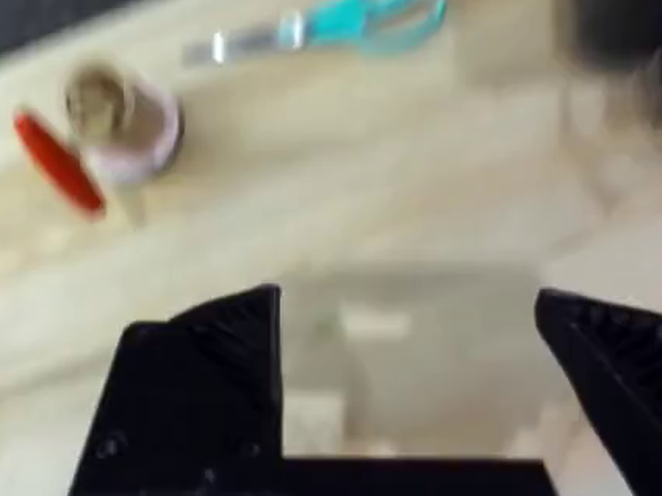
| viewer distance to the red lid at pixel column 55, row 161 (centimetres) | 32 |
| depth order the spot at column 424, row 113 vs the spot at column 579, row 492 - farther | spot at column 424, row 113 |
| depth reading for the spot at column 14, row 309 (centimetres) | 43 |
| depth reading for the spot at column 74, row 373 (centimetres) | 42 |
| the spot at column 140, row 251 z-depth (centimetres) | 43 |
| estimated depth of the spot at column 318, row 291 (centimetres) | 41 |
